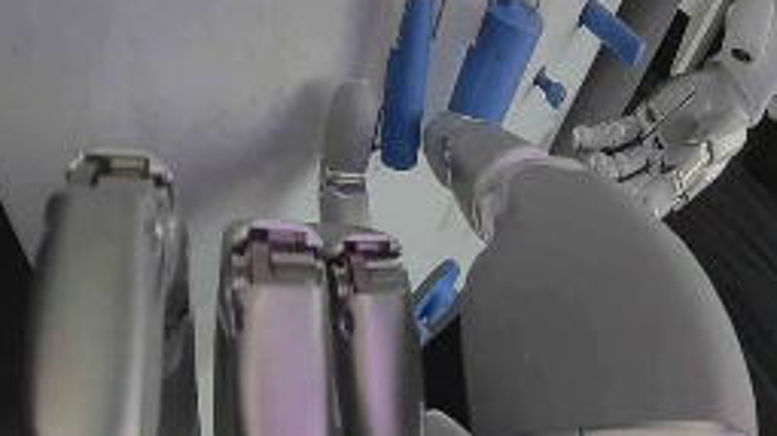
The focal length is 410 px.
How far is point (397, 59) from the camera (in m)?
0.127
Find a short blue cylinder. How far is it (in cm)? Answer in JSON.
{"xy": [510, 28], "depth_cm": 14.1}
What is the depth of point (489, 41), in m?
0.145
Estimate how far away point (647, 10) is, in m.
0.409
